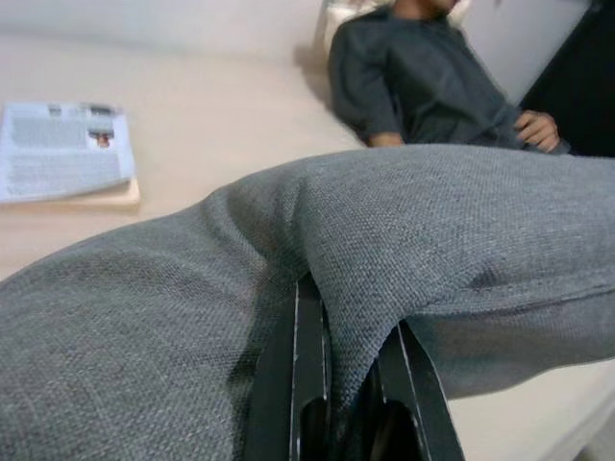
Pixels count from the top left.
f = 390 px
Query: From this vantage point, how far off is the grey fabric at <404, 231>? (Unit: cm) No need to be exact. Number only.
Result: 8
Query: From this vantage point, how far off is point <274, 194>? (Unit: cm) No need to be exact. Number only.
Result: 13
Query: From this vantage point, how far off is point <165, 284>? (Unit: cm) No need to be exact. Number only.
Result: 10
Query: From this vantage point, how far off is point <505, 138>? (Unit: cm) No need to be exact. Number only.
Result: 75
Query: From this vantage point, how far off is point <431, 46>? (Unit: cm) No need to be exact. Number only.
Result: 80
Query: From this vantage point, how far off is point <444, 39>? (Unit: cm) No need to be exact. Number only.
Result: 84
